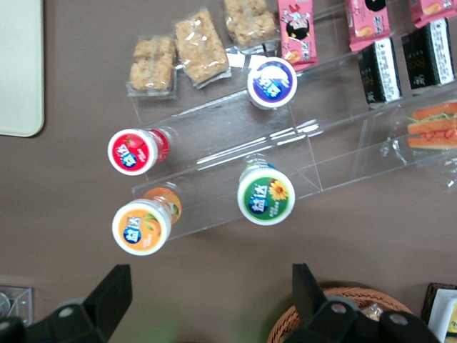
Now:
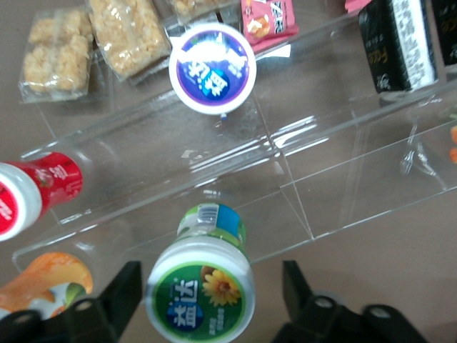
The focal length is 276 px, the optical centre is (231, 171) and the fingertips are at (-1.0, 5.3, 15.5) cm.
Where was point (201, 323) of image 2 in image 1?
[266, 209]
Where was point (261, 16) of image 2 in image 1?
[295, 49]
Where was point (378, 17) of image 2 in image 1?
[368, 57]
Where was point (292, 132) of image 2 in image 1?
[311, 125]
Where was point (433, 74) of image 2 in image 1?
[398, 93]
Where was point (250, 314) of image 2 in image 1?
[290, 208]
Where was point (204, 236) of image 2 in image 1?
[267, 168]
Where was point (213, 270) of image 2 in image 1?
[275, 180]
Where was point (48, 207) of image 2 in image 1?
[158, 160]
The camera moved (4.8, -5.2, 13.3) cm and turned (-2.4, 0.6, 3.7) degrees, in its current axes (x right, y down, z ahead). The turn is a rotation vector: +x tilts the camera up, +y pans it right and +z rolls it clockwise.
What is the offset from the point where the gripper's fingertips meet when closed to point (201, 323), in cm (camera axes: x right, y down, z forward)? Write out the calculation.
Same point in image 1: (266, 209)
Lens distortion: small
With the camera's turn undone = (266, 209) rotated by (2.4, -0.6, -3.7) degrees = (265, 195)
Shift in y = 195 − 323 = -128 px
Pixels from centre = 195 − 171 = 24 px
Depth = (focal length × move down − pixels from centre × move ahead) ÷ shift = (276 × (-5.2) − 24 × 13.3) ÷ (-128) = (-1435.2 − 319.2) ÷ (-128) = -1754.4 ÷ (-128) = 13.7 cm
Right of the camera = (x − centre x) × depth ÷ focal length = (201 − 231) × 13.7 ÷ 276 = -1.5 cm
Down from the camera = (y − centre y) × depth ÷ focal length = (323 − 171) × 13.7 ÷ 276 = 7.5 cm
From the fingertips = (right, down, depth) − fingertips = (-1.5, 7.5, 13.7) − (-1.0, 5.3, 15.5) = (-0.5, 2.2, -1.8) cm
Would closing now pinch that exact spot? no
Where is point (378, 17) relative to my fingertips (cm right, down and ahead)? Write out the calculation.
Same point in image 1: (368, 57)
Lens distortion: small
With the camera's turn undone = (368, 57) rotated by (2.4, -0.6, -3.7) degrees = (359, 35)
Shift in x = 359 − 378 = -19 px
Pixels from centre = 359 − 231 = 128 px
Depth = (focal length × move right − pixels from centre × move ahead) ÷ shift = (276 × 4.8 − 128 × 13.3) ÷ (-19) = (1324.8 − 1702.4) ÷ (-19) = -377.6 ÷ (-19) = 19.9 cm
Right of the camera ≈ 10.7 cm
Down from the camera ≈ -11.2 cm
From the fingertips = (right, down, depth) − fingertips = (10.7, -11.2, 19.9) − (-1.0, 5.3, 15.5) = (11.7, -16.5, 4.4) cm
Would closing now pinch that exact spot? no
